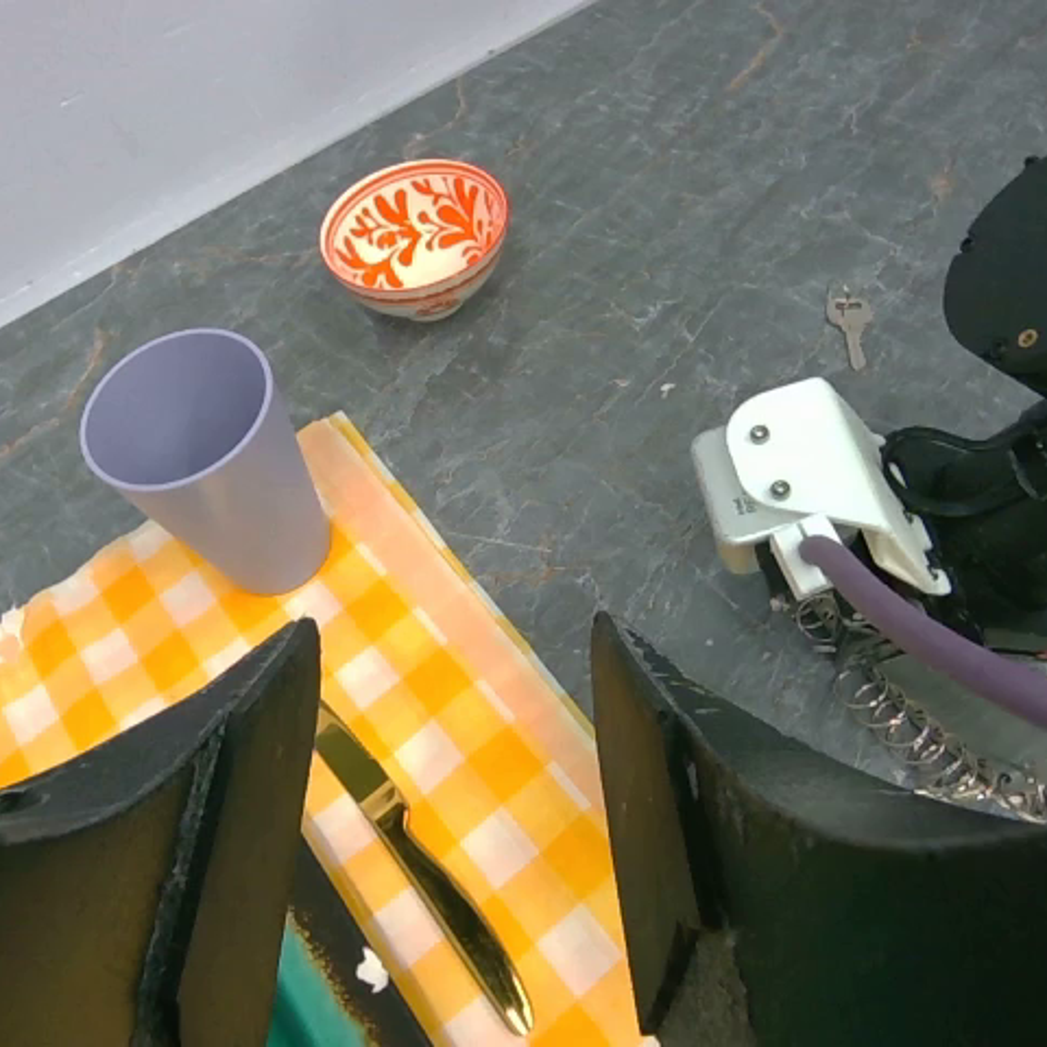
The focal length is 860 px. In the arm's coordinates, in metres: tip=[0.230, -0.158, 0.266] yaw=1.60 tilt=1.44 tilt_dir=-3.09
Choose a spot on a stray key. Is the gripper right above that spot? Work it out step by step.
Stray key: at (851, 323)
Spot straight below the gripper: (568, 881)
Gap right in the image ≈ 0.181 m
Gap up in the image ≈ 0.291 m
Image right, in the arm's axes = (cos(yaw), sin(yaw)) = (cos(1.60), sin(1.60)) = (-0.029, 1.000)
Image up, in the arm's axes = (-sin(yaw), cos(yaw)) = (-1.000, -0.029)
Move = gap right · image right + gap up · image up = 0.181 · (-0.029, 1.000) + 0.291 · (-1.000, -0.029) = (-0.296, 0.173) m
Target = tip + move = (0.230, -0.158) + (-0.296, 0.173) = (-0.066, 0.015) m
Length of the move = √((-0.296)² + 0.173²) = 0.343 m
Lined up (within 0.02 m)? 0.343 ≥ 0.02, so no
